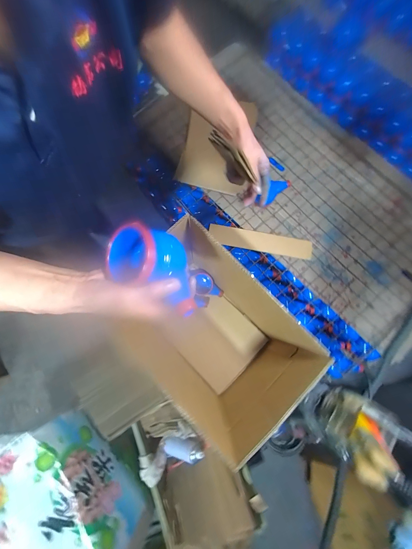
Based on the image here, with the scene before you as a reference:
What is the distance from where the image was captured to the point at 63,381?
1116 millimetres

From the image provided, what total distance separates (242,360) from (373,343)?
16.58 inches

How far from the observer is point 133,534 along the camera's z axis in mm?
699

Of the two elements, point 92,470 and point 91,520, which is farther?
point 92,470

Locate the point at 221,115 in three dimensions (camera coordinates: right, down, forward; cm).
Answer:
(2.9, -29.3, 42.4)

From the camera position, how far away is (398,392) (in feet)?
3.819

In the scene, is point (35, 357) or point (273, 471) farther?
point (35, 357)

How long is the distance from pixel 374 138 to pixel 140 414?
4.614 ft

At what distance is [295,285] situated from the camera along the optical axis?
2.648 ft

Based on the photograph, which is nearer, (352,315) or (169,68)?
(169,68)

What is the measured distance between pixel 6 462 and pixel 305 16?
189.8 cm

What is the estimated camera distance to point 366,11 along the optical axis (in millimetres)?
848

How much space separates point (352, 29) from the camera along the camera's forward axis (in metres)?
0.858

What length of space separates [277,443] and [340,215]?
0.817 meters

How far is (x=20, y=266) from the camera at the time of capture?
280 millimetres

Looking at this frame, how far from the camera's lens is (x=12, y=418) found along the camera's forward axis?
3.584ft

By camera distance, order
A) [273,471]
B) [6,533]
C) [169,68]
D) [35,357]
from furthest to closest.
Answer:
[35,357]
[273,471]
[6,533]
[169,68]

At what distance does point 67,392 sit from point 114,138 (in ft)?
4.006

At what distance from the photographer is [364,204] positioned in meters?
0.869

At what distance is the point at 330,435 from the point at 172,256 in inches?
18.09

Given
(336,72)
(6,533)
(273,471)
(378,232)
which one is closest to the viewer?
(6,533)

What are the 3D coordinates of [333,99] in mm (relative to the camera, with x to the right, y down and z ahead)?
(507, -696, 915)

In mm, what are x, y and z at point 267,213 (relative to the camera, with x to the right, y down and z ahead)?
(228, -227, 849)
